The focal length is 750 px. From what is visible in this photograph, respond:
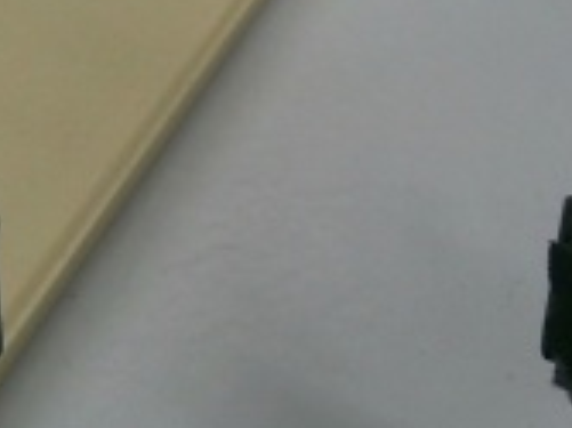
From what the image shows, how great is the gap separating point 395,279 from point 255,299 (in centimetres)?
3.1

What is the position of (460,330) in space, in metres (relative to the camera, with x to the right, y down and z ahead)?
(0.036, 0.024, 0.162)

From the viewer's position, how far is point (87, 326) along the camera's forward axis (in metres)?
0.151

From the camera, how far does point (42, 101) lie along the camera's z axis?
175 millimetres

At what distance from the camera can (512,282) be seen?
169 mm

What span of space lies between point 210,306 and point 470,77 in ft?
0.297

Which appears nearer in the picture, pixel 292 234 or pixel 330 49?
pixel 292 234

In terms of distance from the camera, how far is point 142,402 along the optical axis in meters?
0.146

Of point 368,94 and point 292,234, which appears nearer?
point 292,234

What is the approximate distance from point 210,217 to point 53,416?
5.4 centimetres

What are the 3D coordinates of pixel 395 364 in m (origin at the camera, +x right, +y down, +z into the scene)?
(0.022, 0.031, 0.156)

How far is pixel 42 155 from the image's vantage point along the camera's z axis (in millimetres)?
168

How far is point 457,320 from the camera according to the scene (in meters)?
0.163

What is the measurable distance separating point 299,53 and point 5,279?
0.092m

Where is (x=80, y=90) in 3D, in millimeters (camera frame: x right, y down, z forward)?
(-50, -30, 177)

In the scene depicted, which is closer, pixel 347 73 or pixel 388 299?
pixel 388 299

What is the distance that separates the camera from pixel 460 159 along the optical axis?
18.2 cm

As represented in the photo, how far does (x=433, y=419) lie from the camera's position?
5.99 inches

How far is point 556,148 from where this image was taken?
0.612 feet

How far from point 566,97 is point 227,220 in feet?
0.304

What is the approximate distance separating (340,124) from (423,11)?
4.5 cm
